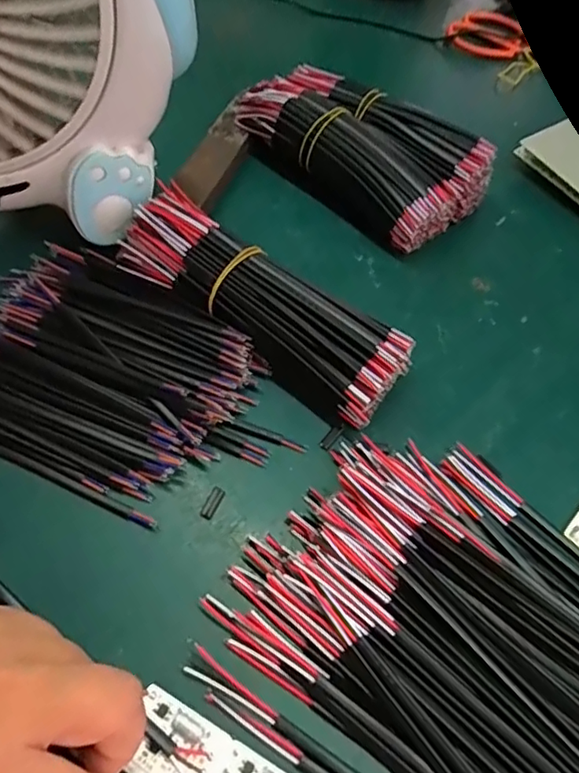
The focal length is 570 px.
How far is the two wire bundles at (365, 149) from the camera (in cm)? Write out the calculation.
Endpoints: (236, 99), (473, 211)
True size ~ 18.7 cm
Size in the image = sqrt((473 - 236)**2 + (211 - 99)**2) = 262 px
Depth = focal length * true size / size in the image = 570 * 18.7 / 262 = 40.7 cm
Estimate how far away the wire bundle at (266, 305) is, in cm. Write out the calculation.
Endpoints: (130, 223), (388, 392)
True size ~ 17.5 cm
Size in the image = sqrt((388 - 130)**2 + (392 - 223)**2) = 308 px
Depth = focal length * true size / size in the image = 570 * 17.5 / 308 = 32.4 cm
